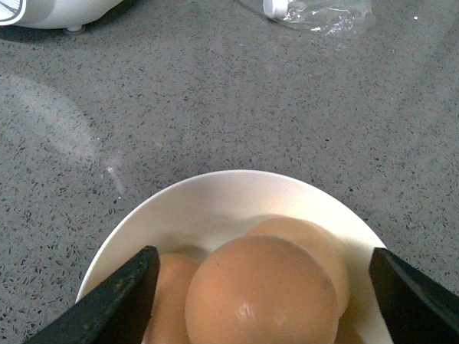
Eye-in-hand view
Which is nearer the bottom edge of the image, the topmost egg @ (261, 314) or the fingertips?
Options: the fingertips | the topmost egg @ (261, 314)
the topmost egg @ (261, 314)
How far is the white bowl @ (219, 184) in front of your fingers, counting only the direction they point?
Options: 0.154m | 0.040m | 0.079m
0.040m
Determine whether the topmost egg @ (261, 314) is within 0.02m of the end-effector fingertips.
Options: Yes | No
No
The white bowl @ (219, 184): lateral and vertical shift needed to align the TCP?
left by 0.015m and up by 0.005m
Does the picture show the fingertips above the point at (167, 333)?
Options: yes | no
yes
